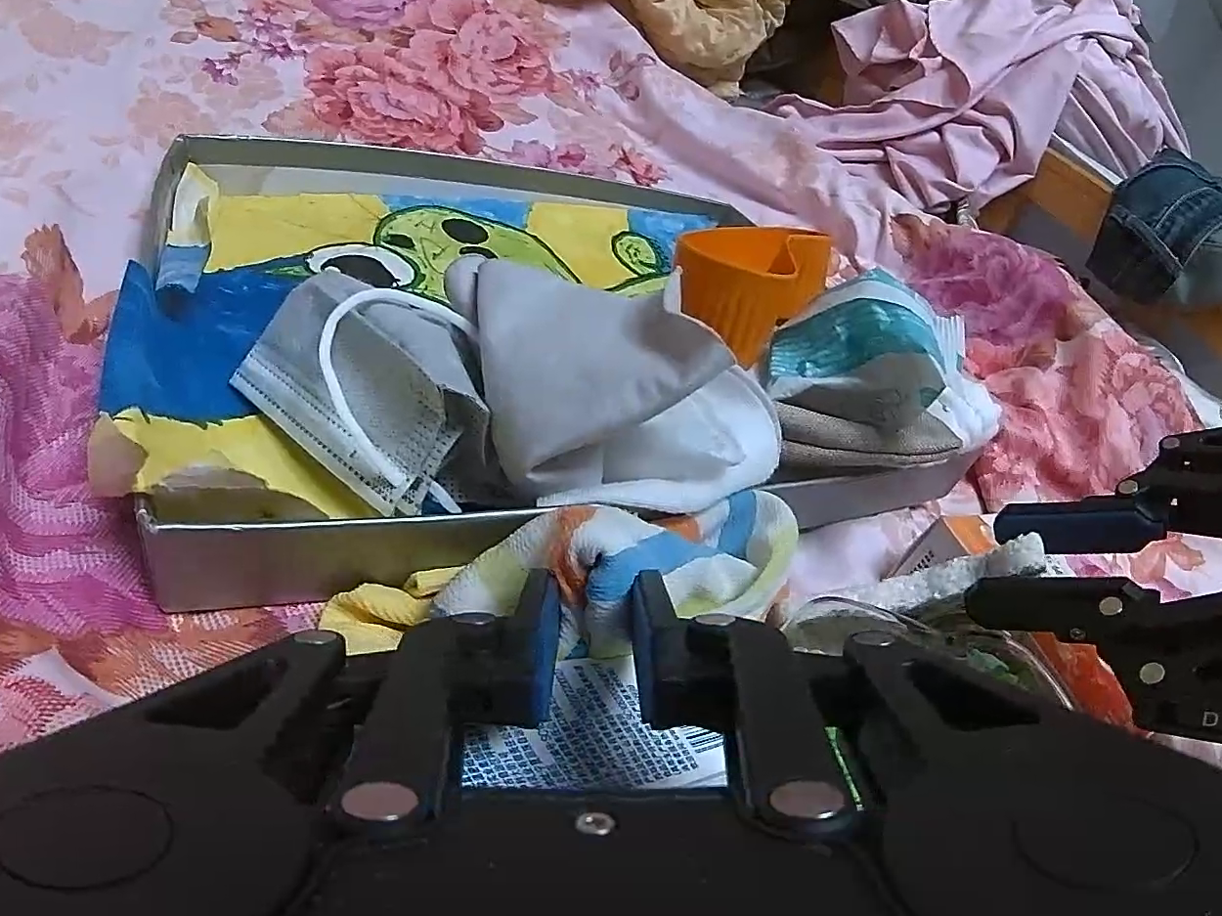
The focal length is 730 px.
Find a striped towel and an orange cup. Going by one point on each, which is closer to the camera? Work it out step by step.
Striped towel: pixel (685, 558), depth: about 17.9 cm
Orange cup: pixel (749, 289), depth: about 25.6 cm
Compare the depths: 17.9 < 25.6
Answer: striped towel
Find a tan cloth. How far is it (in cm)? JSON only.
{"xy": [861, 431], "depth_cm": 24.9}
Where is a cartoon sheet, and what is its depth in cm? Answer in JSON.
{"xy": [275, 231], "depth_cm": 31.9}
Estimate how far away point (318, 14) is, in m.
0.472
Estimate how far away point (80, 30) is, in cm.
34.1
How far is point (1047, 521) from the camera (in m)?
0.204
